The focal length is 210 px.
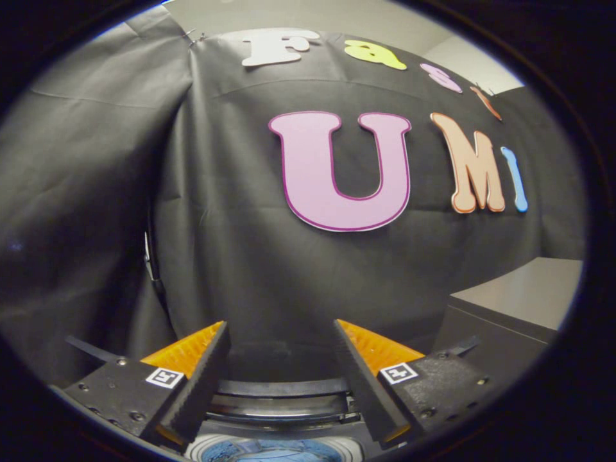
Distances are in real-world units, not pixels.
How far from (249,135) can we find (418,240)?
1.490 feet

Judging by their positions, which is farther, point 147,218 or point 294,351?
point 294,351

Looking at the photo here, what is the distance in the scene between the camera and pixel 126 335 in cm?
21.9

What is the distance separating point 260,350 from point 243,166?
18.99 inches

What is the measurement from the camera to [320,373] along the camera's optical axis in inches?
16.53

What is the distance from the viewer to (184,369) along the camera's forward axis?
6.5cm

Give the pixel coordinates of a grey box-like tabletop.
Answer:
[529, 295]

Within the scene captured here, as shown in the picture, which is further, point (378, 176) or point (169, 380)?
point (378, 176)

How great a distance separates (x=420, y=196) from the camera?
419 mm

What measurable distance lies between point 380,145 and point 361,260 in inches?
11.25

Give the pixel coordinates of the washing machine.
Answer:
(202, 449)

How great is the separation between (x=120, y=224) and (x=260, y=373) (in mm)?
506

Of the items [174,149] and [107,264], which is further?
[174,149]

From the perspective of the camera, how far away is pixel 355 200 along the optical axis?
416mm

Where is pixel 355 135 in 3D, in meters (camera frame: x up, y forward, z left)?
(0.239, 0.407, -0.109)

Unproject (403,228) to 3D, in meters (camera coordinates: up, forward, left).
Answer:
(0.007, 0.423, -0.209)

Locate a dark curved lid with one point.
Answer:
[282,388]

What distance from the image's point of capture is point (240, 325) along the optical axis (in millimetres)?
409

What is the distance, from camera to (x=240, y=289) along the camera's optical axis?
408mm

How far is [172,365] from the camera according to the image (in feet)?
0.21
